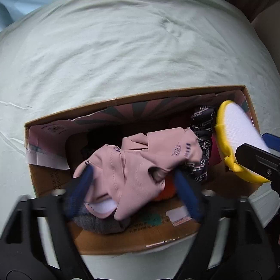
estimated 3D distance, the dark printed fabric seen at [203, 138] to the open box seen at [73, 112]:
14.5 cm.
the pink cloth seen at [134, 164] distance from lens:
10.8 cm.
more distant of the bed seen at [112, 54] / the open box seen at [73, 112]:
The bed.
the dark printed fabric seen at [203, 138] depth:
14.5 cm.
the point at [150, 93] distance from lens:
12.1 cm.
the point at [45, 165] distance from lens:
13.0 cm.
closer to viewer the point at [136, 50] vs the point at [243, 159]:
The point at [243, 159].
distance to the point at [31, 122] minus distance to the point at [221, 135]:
-3.2 cm.
